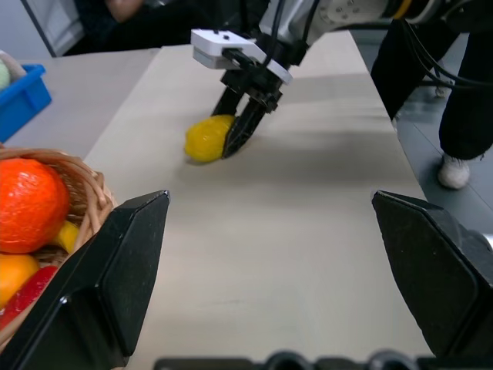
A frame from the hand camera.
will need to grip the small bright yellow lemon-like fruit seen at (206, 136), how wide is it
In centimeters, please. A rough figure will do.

~4 centimeters

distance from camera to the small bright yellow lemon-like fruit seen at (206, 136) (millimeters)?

~341 millimeters

